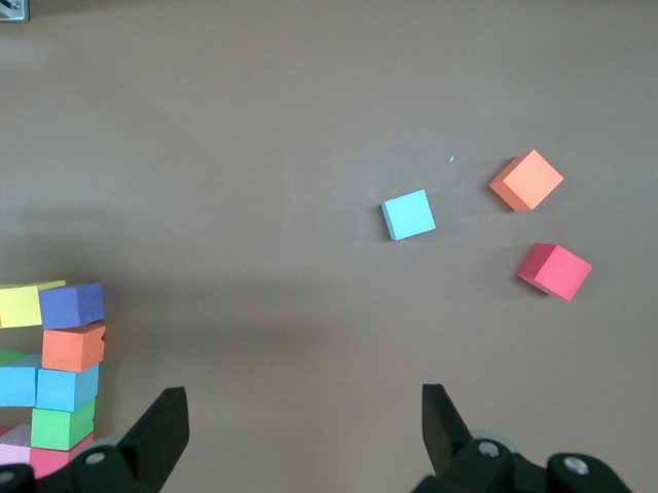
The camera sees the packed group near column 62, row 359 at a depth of 595 mm.
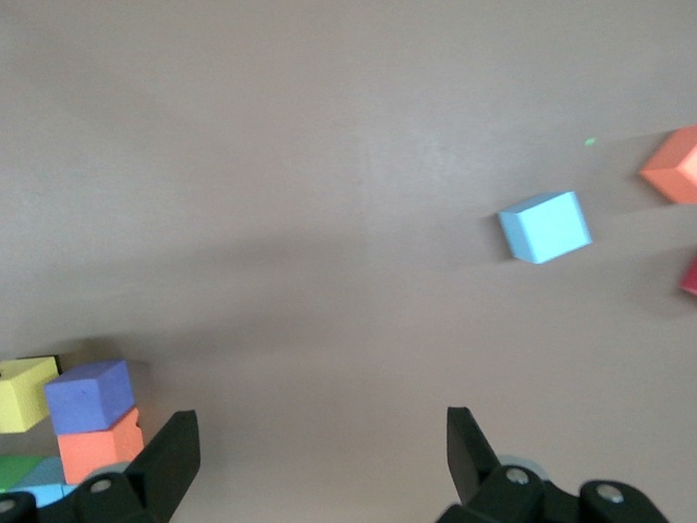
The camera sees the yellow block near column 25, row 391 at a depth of 467 mm.
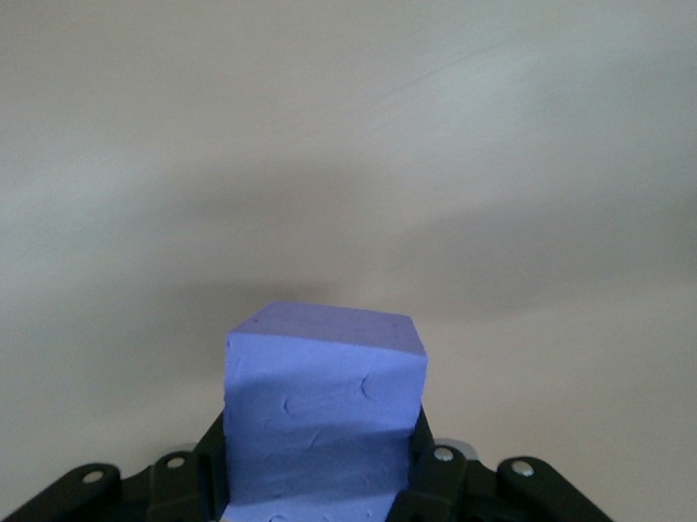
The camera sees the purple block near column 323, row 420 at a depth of 121 mm.
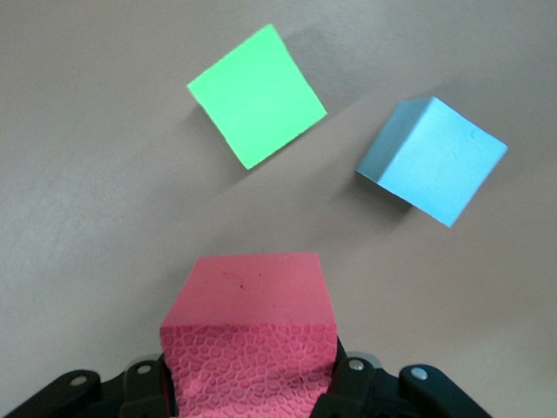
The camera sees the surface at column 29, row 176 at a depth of 261 mm.
